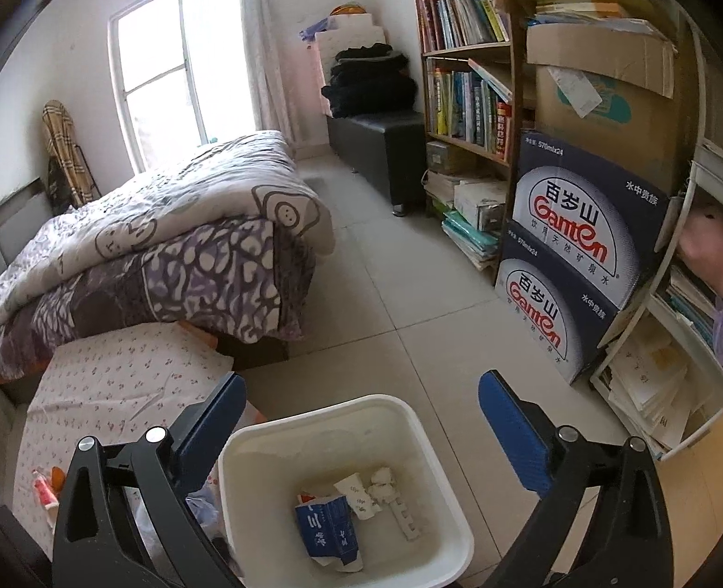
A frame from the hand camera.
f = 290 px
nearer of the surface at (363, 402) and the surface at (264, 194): surface at (363, 402)
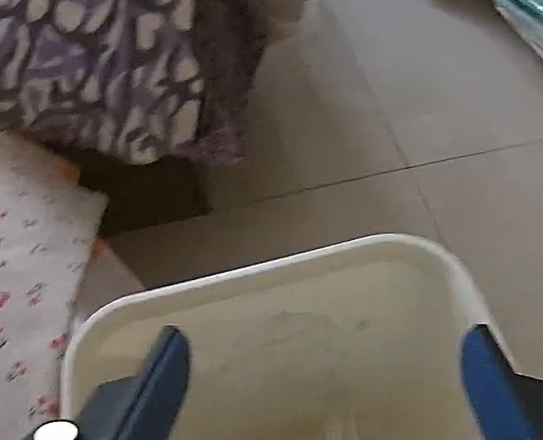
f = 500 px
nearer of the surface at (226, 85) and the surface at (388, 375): surface at (388, 375)
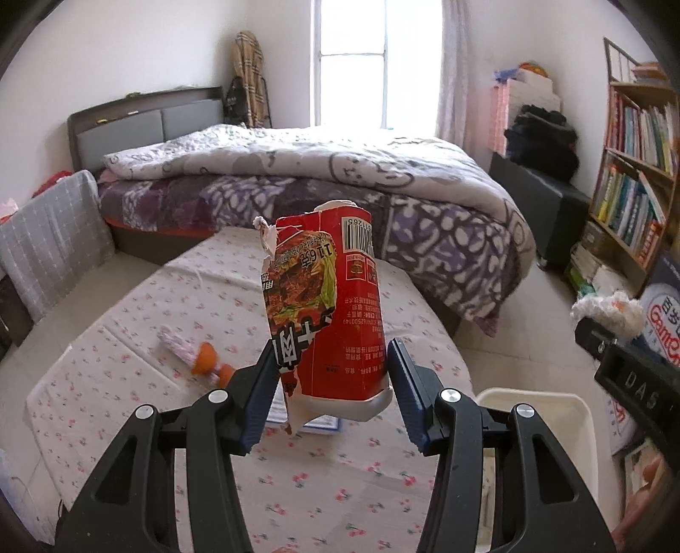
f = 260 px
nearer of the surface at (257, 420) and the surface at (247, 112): surface at (257, 420)
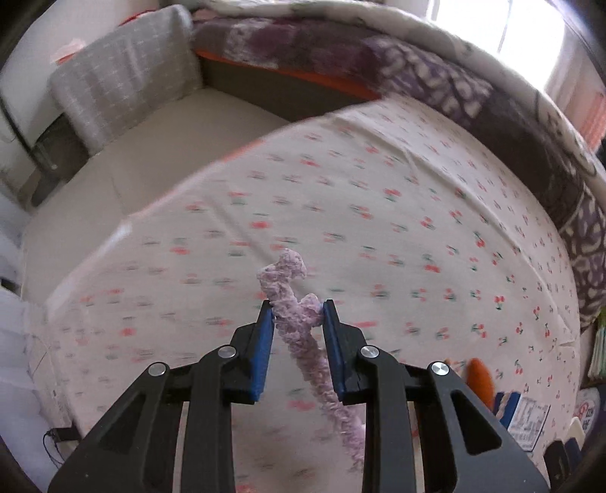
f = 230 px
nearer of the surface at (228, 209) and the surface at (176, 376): surface at (176, 376)
